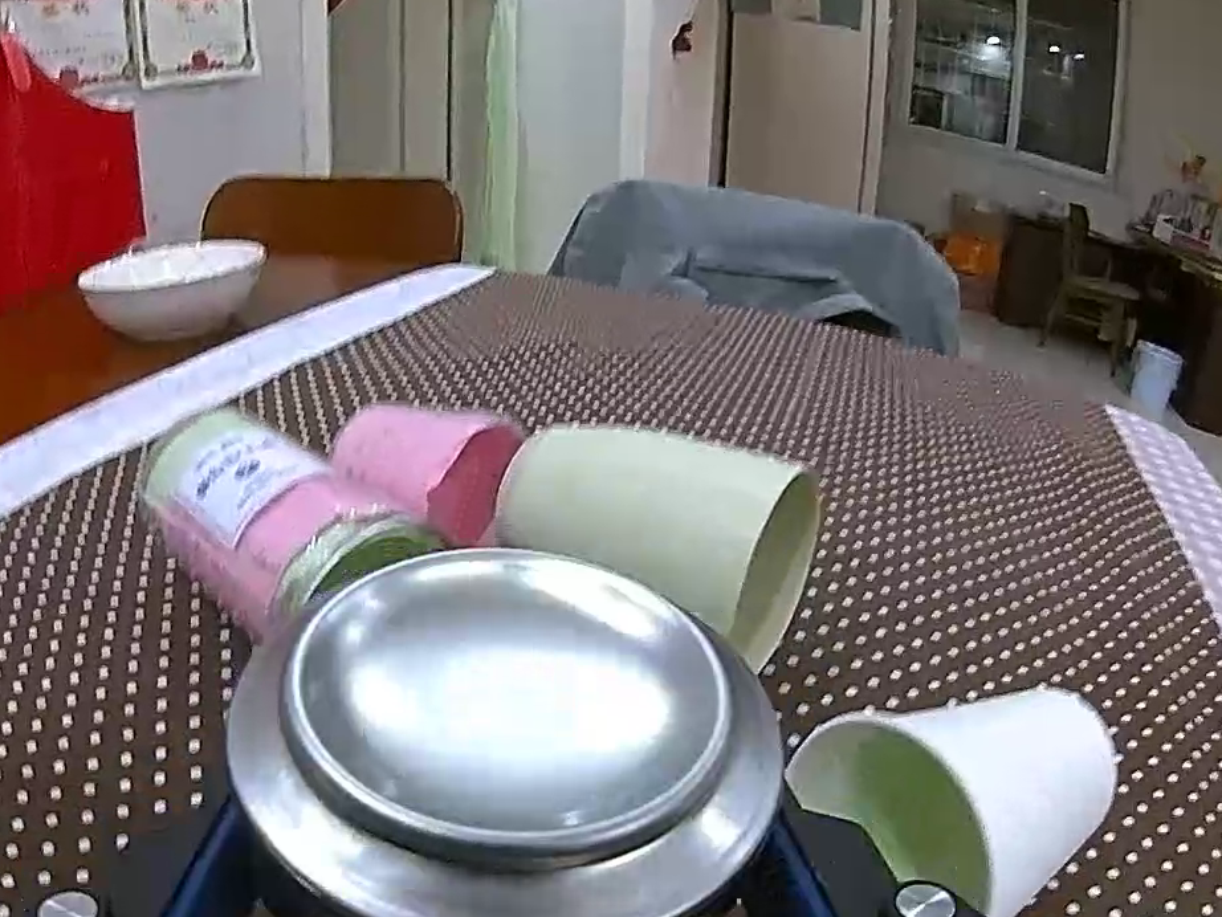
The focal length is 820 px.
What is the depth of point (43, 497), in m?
0.389
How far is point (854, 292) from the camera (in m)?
0.864
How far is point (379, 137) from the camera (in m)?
2.252
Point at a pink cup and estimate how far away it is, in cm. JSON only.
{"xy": [442, 465], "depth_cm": 31.7}
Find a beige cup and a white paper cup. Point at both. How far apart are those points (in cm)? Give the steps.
Beige cup: pixel (715, 526), depth ≈ 24.8 cm
White paper cup: pixel (980, 801), depth ≈ 14.4 cm
Gap across the image ≈ 6.8 cm
Depth gap = 24.8 − 14.4 = 10.4 cm
Straight-line distance = √(gap across the image² + depth gap²) = √(6.8² + 10.4²) = 12.4 cm
